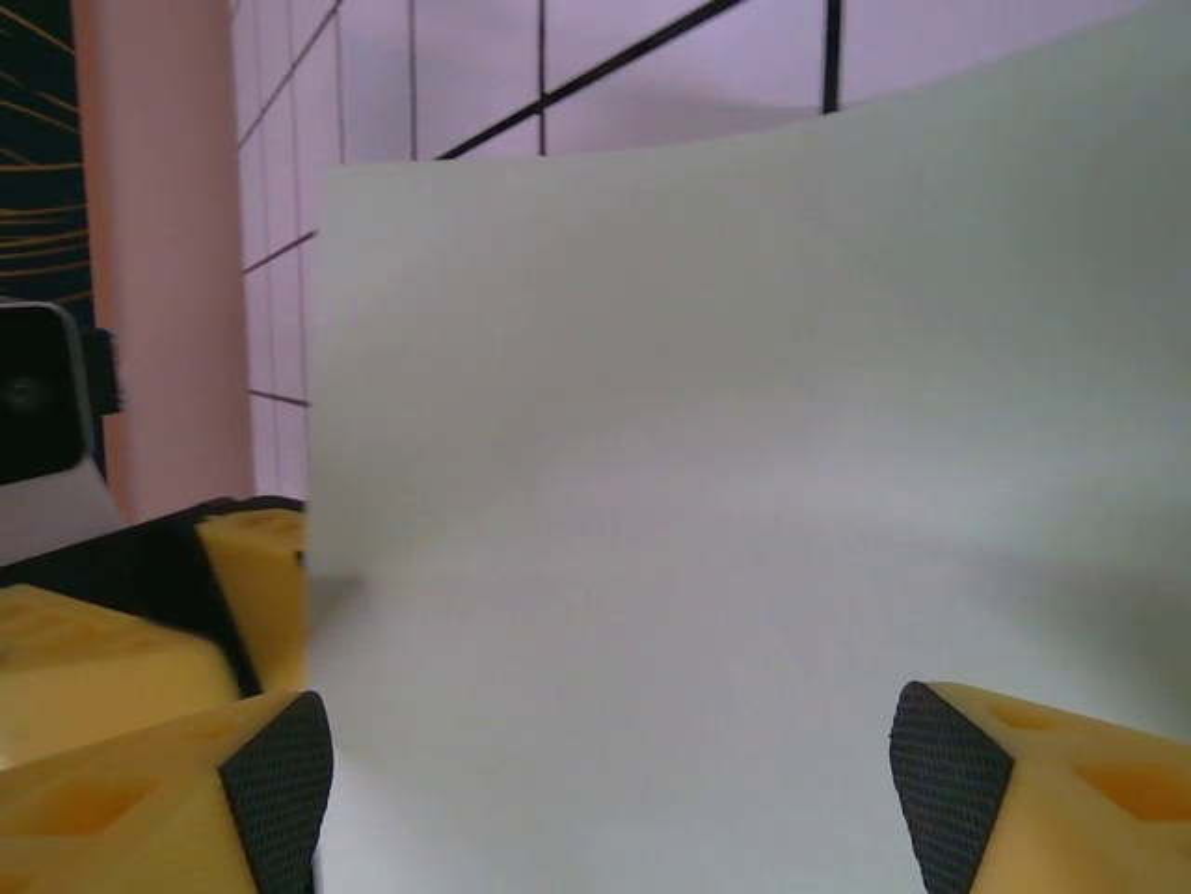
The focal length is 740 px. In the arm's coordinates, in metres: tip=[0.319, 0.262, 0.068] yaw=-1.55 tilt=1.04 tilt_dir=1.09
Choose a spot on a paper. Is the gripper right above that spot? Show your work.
Paper: pixel (745, 373)
Where the gripper would land: (890, 646)
Offset right in the picture ≈ -0.032 m
Offset up in the picture ≈ 0.049 m
Picture right, in the arm's axes = (cos(yaw), sin(yaw)) = (cos(-1.55), sin(-1.55)) = (0.021, -1.000)
Picture up, in the arm's axes = (-sin(yaw), cos(yaw)) = (1.000, 0.021)
Move = offset right × picture right + offset up × picture up = -0.032 × (0.021, -1.000) + 0.049 × (1.000, 0.021) = (0.048, 0.033) m
Target = tip + move = (0.319, 0.262) + (0.048, 0.033) = (0.367, 0.295) m
Length of the move = √(0.048² + 0.033²) = 0.058 m
Lined up (within 0.02 m)? 0.058 ≥ 0.02, so no
